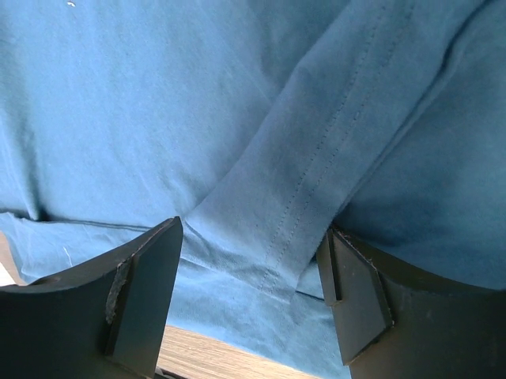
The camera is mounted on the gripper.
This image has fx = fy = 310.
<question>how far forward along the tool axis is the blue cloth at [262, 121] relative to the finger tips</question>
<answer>3.4 centimetres</answer>
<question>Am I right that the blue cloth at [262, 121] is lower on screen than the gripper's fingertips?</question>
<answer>no</answer>
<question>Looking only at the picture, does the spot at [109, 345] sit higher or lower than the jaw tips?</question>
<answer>lower</answer>
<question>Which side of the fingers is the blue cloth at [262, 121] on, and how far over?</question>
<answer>right by 0.7 centimetres</answer>
